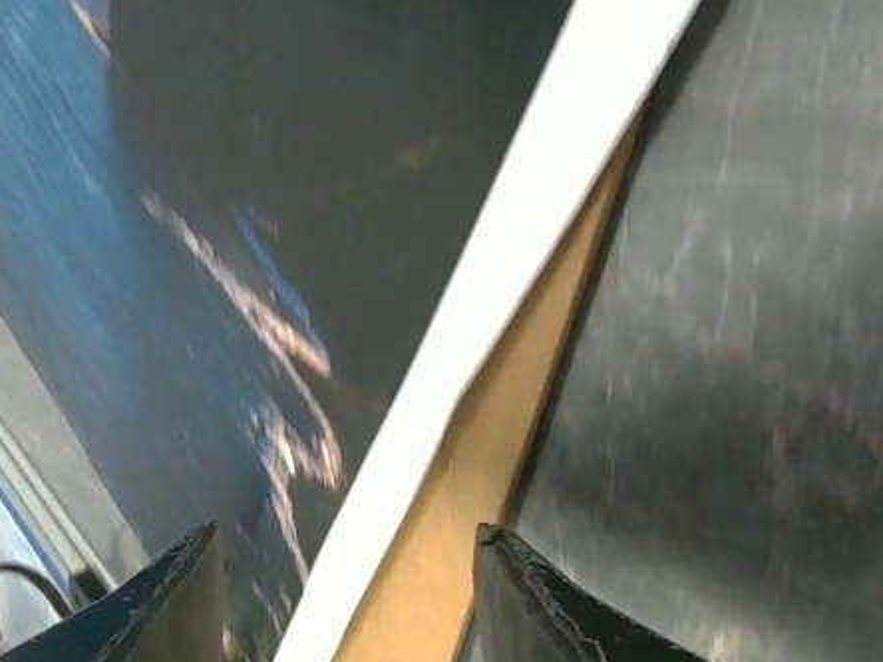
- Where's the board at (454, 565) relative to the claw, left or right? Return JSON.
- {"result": "right"}
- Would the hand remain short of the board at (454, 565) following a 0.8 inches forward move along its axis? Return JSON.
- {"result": false}
